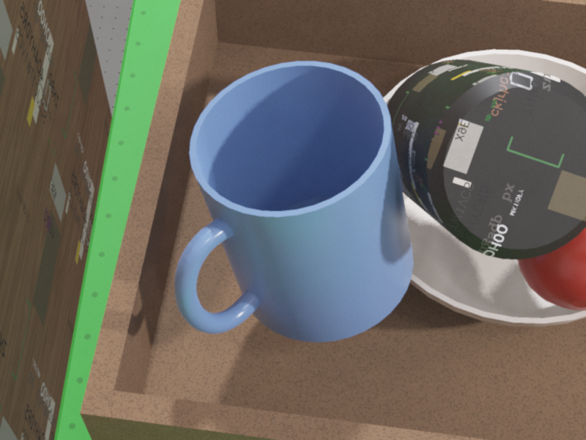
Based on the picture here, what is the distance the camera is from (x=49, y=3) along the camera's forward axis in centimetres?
102.4

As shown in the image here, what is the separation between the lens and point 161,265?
61.6 centimetres

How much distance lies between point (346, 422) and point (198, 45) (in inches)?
9.87

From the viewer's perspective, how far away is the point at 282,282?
512 millimetres

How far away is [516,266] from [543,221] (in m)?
0.158

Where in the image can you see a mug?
(296, 164)

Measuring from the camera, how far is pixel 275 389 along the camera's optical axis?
1.984 feet

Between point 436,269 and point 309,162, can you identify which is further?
point 436,269

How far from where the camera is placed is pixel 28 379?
1.031 m

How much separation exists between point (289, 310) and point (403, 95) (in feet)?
0.418

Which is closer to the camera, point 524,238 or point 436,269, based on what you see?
point 524,238

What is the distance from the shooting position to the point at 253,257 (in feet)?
1.654

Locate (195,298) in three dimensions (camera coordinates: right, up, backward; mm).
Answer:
(-44, -36, -502)

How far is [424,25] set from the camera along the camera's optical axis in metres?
0.685

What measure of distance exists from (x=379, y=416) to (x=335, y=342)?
4.8 cm

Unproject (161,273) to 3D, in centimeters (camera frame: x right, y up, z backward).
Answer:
(-7.3, -3.0, -61.9)

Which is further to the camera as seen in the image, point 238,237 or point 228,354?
point 228,354

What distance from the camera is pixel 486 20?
26.51 inches
